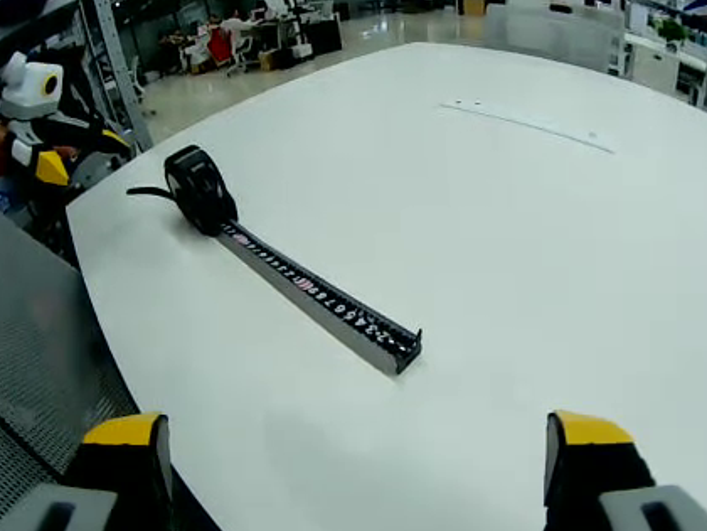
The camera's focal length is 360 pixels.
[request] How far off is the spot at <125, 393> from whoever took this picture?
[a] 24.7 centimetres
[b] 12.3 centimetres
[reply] a
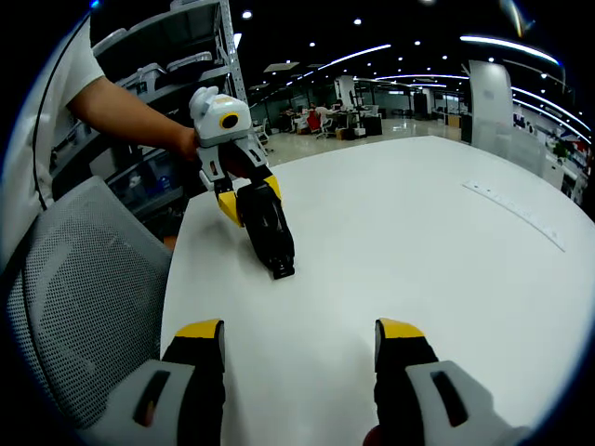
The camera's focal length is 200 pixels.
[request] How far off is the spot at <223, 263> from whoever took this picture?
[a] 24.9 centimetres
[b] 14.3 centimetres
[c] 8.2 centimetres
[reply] a
